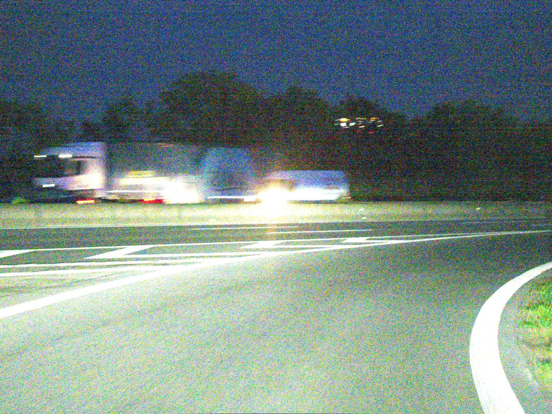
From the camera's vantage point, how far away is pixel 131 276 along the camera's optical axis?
18207mm

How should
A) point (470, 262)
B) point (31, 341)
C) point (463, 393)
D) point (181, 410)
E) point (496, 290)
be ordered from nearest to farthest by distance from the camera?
1. point (181, 410)
2. point (463, 393)
3. point (31, 341)
4. point (496, 290)
5. point (470, 262)

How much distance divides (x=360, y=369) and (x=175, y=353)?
1675 mm

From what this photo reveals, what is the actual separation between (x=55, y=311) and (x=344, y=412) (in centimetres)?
610

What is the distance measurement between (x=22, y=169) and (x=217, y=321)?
60.6 m

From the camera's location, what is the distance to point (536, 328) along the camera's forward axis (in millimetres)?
14214

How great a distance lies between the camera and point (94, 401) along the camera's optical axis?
8185 millimetres

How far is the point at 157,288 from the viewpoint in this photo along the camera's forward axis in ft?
54.5

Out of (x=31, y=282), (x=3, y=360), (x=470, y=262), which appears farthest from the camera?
(x=470, y=262)

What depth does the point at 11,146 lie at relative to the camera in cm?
7622

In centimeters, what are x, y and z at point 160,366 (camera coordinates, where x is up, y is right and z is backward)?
(-132, -96, -987)

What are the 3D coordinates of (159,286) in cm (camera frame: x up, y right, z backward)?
(-115, -170, -1722)

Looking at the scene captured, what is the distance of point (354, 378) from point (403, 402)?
1.14 meters

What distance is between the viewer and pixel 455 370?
10.5 m

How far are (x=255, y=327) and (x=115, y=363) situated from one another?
3.14 meters

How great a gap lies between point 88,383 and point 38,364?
0.97 m

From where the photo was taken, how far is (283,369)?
9.99m

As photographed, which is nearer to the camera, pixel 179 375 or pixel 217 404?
pixel 217 404

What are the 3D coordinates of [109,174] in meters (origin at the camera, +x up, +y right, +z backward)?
(1.66, -8.44, -59.66)

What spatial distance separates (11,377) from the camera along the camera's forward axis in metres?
9.00

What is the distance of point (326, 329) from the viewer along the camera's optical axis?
13.1 m

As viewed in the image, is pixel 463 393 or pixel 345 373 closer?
pixel 463 393

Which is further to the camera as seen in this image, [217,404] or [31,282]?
[31,282]
